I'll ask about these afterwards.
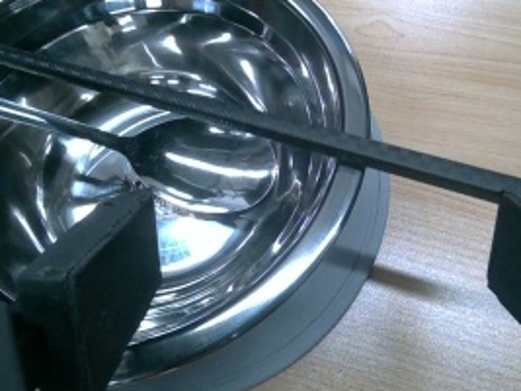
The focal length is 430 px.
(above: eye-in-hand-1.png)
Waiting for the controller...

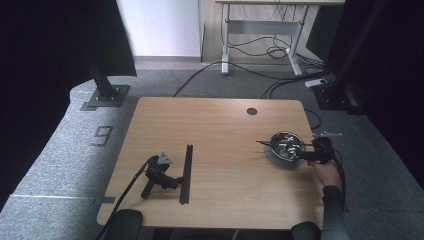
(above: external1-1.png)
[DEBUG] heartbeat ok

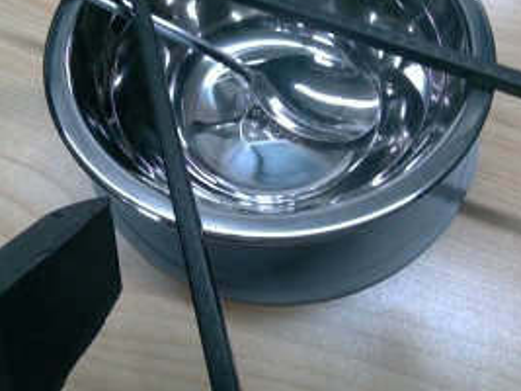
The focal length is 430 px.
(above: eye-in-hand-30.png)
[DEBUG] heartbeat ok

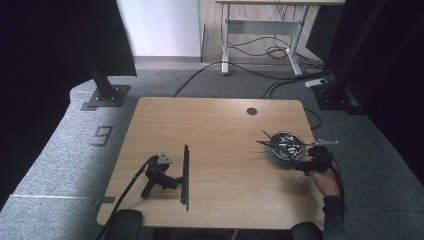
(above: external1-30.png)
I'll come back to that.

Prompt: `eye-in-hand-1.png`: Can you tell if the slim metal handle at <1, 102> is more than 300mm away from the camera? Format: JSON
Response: {"estimate": false}

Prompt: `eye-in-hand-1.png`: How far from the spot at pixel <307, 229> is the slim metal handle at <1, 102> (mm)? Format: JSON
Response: {"estimate_mm": 104}

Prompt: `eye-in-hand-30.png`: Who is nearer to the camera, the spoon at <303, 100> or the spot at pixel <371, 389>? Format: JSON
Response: {"estimate": "spot at pixel <371, 389>"}

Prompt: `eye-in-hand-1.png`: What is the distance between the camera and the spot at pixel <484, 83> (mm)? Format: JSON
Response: {"estimate_mm": 172}

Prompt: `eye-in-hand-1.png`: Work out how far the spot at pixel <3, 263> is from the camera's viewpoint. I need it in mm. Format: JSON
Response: {"estimate_mm": 132}

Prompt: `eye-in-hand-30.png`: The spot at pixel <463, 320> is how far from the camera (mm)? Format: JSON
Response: {"estimate_mm": 141}

